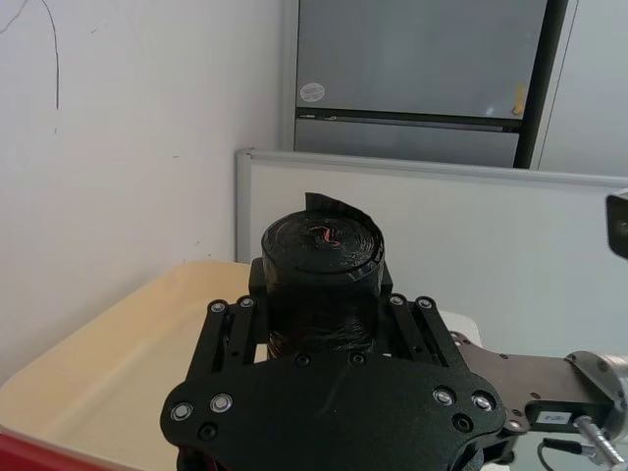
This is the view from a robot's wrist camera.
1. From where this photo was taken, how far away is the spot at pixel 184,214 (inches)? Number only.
25.8
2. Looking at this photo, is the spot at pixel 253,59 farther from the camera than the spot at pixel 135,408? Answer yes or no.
Yes
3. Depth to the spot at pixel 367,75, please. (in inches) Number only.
35.6
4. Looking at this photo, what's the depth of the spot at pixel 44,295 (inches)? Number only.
16.6
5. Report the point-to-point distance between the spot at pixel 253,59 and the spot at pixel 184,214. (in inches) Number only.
14.1
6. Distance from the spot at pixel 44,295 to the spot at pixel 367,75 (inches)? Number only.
30.5
